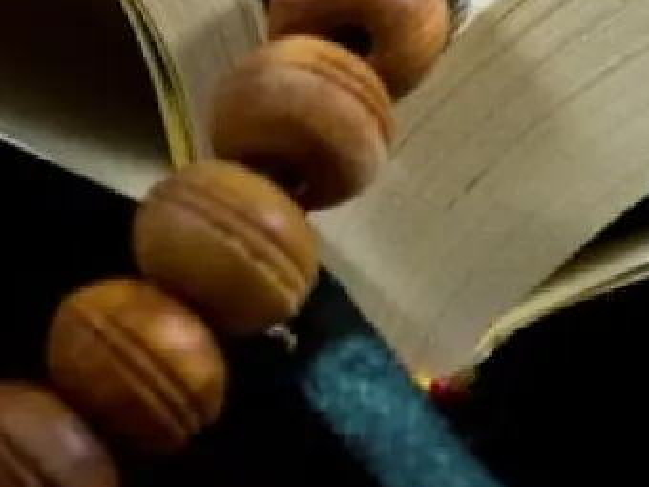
Range to the round wooden bead seen at <306, 119>?
A) 11.6 cm
B) 31.1 cm
C) 19.0 cm
D) 7.1 cm
C
How wide should I open the fingers to get around the round wooden bead seen at <306, 119>?
A) 1.0 cm
B) 2.1 cm
A
